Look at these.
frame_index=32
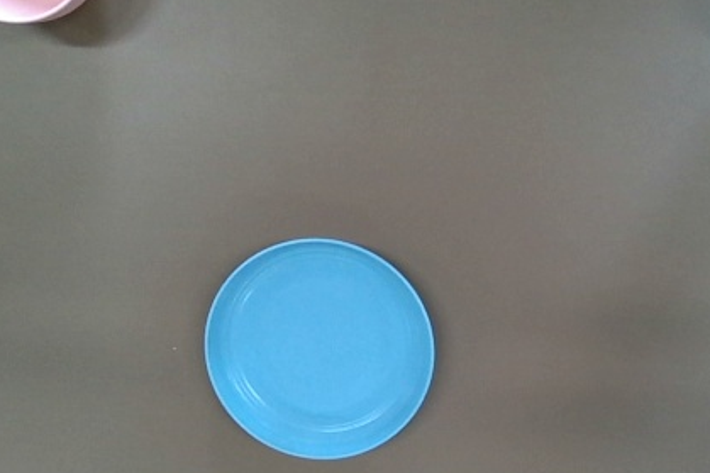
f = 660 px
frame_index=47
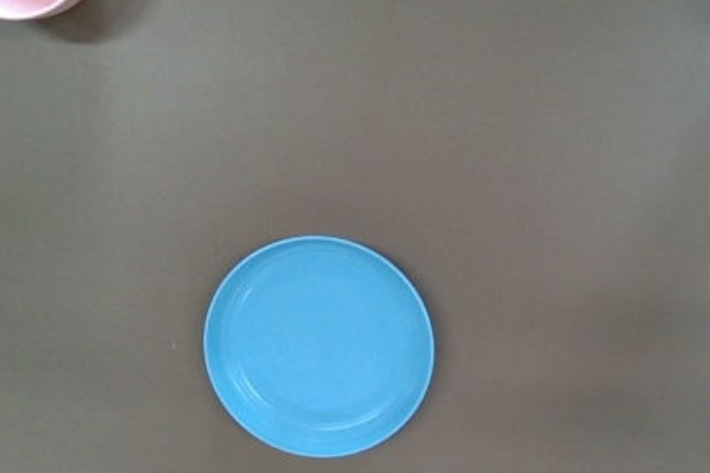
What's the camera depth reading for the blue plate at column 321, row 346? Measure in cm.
58 cm
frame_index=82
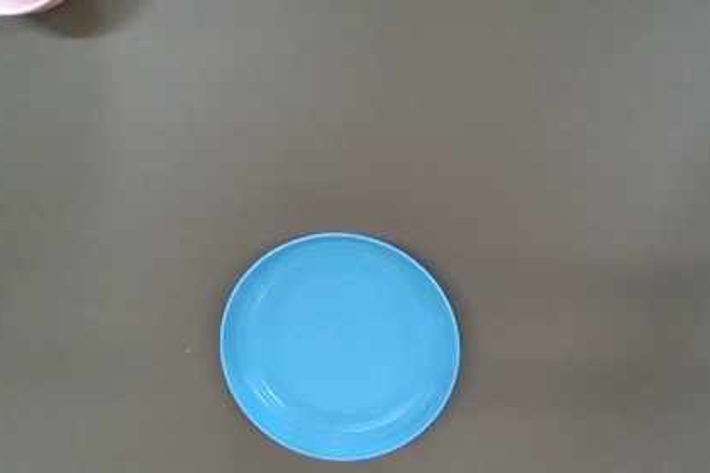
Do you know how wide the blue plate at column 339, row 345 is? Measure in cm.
20 cm
